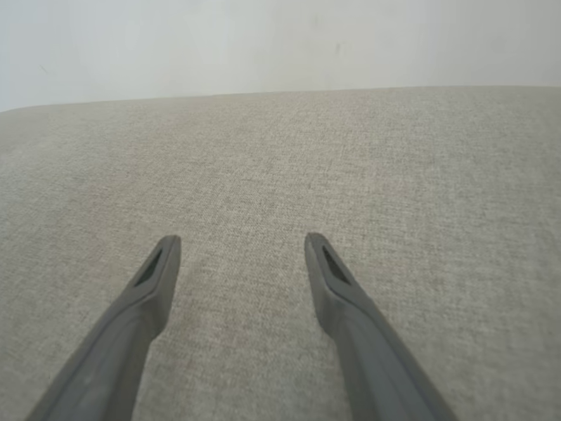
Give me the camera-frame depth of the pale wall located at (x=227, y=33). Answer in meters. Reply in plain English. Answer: Measured from the camera, the pale wall located at (x=227, y=33) is 0.458 m away.
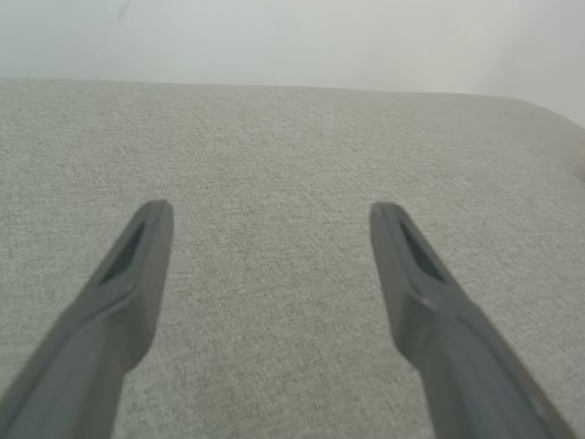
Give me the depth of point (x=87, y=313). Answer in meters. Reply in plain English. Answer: Measured from the camera, point (x=87, y=313) is 0.076 m away.
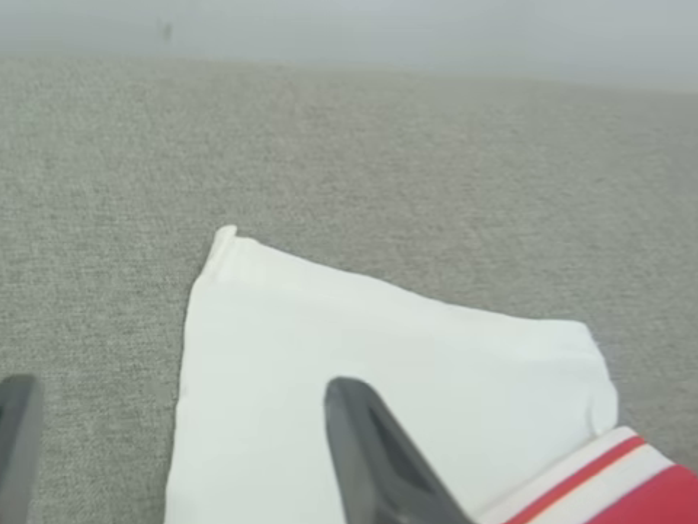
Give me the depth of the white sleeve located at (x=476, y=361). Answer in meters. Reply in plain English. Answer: Measured from the camera, the white sleeve located at (x=476, y=361) is 0.242 m away.
